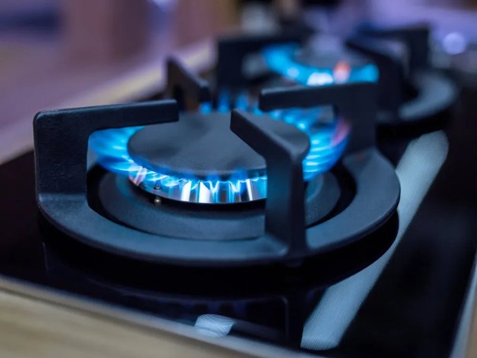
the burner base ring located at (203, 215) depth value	0.51 meters
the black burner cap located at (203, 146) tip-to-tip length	0.11 meters
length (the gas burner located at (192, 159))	0.20 meters
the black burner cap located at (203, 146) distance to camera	0.55 meters
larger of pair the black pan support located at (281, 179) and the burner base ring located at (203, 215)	the black pan support
